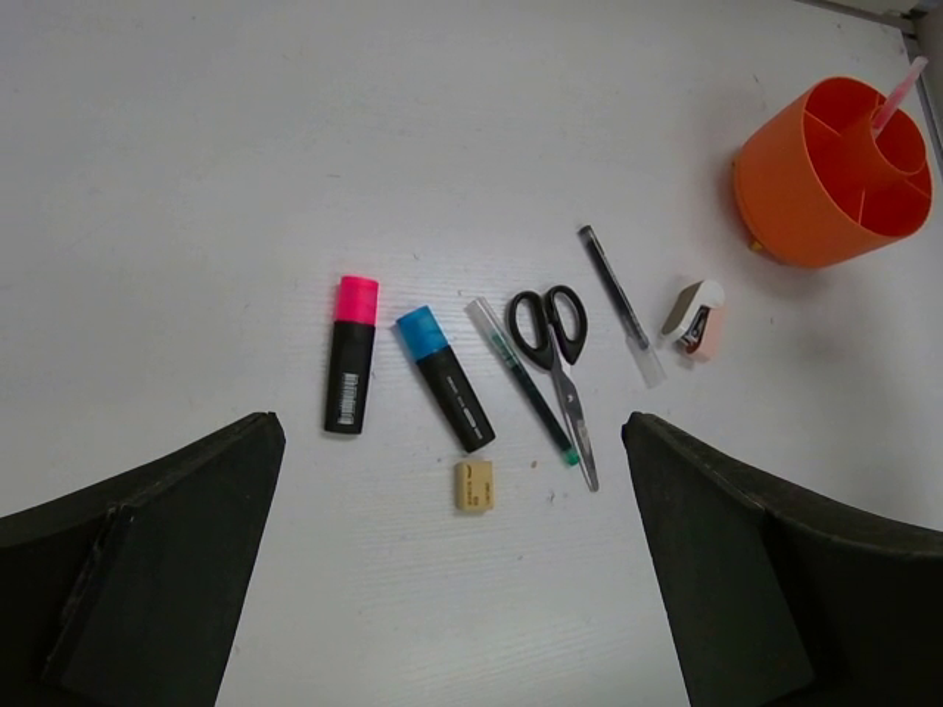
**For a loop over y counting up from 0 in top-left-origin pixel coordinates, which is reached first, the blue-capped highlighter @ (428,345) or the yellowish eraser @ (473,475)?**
the blue-capped highlighter

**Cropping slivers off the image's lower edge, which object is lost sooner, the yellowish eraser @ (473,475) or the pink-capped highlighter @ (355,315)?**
the yellowish eraser

